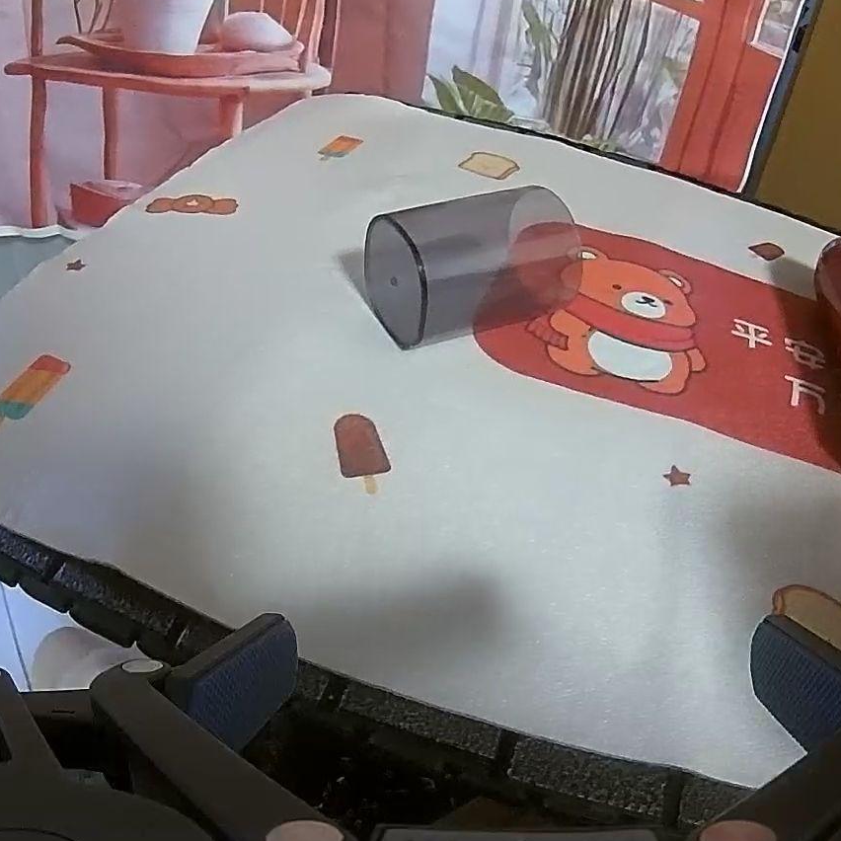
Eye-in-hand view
longest dimension the translucent grey cup
In mm, please. 114 millimetres.
Tell me how wide the translucent grey cup is. In mm, please. 68 millimetres.
Work out how far the table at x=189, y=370 is from the translucent grey cup at x=464, y=267. In mm, please. 139 millimetres.
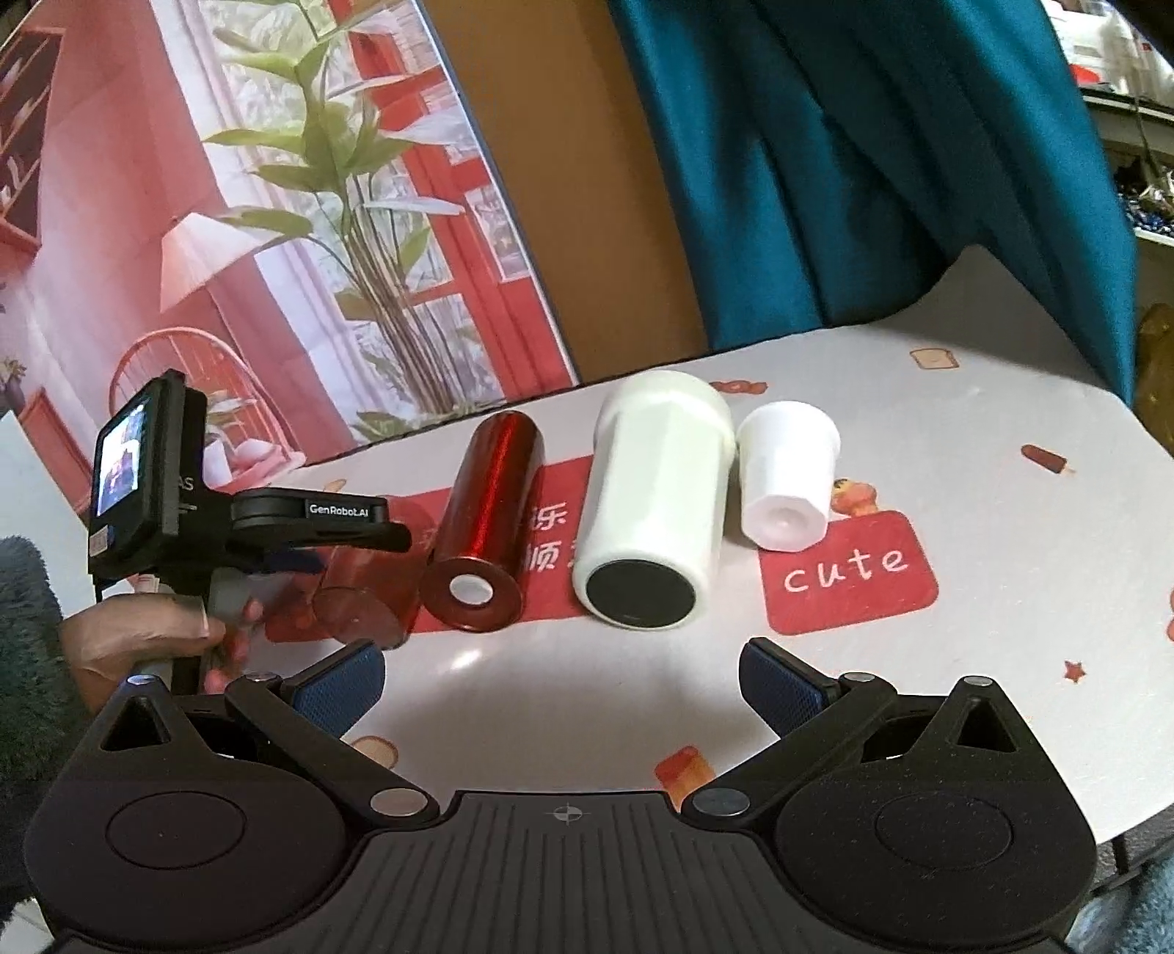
Tell me how wide the glossy red metal cylinder is. In mm, please. 58 millimetres.
Work out how far the tabletop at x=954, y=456 is from the glossy red metal cylinder at x=489, y=514. In mm, please. 312 millimetres.
